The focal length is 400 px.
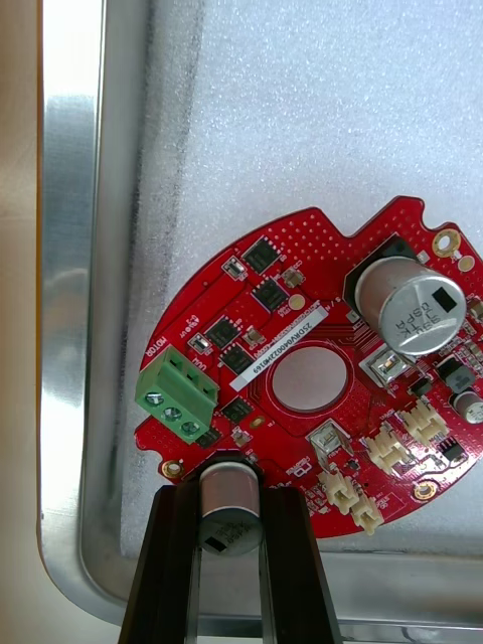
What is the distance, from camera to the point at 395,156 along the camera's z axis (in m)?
0.105

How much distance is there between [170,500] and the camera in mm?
102

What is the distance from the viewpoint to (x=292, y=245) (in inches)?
3.75

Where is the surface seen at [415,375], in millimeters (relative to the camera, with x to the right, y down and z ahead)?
(50, 17, 107)

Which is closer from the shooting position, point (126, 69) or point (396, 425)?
point (126, 69)

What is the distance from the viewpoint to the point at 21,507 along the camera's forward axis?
140 millimetres

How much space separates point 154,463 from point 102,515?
2.3cm

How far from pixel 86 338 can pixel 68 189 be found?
0.111 ft

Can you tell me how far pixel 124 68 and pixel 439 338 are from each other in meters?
0.090

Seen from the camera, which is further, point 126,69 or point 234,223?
point 234,223

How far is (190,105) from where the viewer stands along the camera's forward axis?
0.098 m

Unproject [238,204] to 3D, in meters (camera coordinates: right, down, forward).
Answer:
(0.002, -0.029, 0.107)

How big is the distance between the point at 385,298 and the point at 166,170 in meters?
0.063

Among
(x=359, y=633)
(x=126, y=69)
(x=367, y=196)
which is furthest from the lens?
(x=359, y=633)

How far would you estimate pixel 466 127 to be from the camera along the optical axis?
104 millimetres

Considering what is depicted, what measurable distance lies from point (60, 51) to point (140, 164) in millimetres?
30

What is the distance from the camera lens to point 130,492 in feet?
0.430

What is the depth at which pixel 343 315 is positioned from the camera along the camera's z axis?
101 mm

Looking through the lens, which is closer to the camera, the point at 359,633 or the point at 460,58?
the point at 460,58

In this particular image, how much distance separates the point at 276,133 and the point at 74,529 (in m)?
0.124

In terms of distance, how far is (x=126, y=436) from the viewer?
0.407 ft

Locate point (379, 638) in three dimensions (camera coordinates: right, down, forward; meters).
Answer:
(0.051, 0.113, 0.136)

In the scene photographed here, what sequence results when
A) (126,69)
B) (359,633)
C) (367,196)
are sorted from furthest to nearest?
(359,633) → (367,196) → (126,69)
